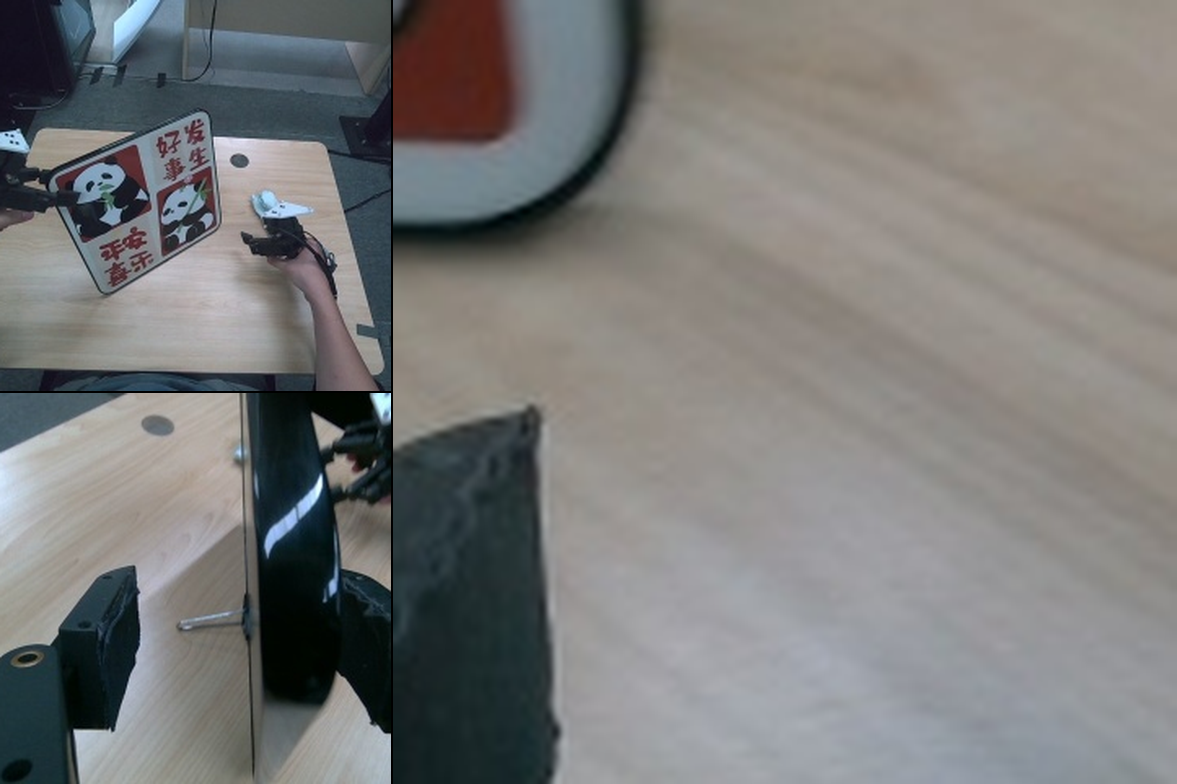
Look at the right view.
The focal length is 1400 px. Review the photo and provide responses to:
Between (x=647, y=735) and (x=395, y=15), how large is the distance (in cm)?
8.3

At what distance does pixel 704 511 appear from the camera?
15.6cm

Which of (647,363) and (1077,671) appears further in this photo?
(647,363)

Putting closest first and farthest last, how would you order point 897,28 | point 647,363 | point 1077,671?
point 1077,671
point 647,363
point 897,28

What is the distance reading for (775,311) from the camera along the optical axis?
0.558 feet

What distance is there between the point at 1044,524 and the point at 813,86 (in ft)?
0.230

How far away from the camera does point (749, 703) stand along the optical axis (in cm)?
14.5

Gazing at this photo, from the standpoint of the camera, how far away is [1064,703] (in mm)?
143

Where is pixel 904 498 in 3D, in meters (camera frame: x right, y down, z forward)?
(0.013, 0.012, 0.156)

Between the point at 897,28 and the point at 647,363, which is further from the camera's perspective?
the point at 897,28

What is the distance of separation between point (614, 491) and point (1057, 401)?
5.2 cm

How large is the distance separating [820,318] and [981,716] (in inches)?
2.07

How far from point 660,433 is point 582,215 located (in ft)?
0.111

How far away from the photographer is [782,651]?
14.8 centimetres

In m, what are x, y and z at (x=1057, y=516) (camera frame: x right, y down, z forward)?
(0.031, 0.014, 0.154)

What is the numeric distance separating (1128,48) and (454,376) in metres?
0.100

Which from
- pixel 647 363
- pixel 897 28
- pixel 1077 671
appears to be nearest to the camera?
pixel 1077 671

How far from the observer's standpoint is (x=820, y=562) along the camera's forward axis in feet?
0.501

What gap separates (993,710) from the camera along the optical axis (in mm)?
143

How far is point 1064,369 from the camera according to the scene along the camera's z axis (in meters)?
0.164

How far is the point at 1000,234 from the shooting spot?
0.175m

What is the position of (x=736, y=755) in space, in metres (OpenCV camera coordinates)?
(-0.005, 0.037, 0.142)
